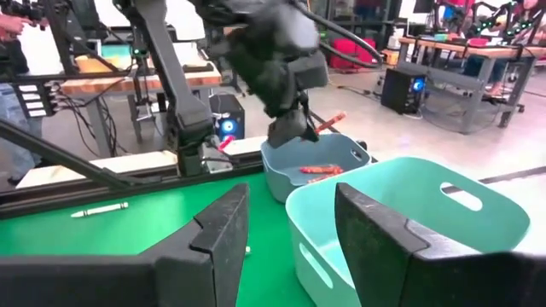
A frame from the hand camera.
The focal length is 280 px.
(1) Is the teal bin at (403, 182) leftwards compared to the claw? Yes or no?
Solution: no
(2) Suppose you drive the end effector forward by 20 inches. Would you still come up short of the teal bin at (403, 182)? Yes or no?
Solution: no
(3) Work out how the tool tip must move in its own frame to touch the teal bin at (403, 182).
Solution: right: 8.3 inches, then down: 6.2 inches, then forward: 12.8 inches
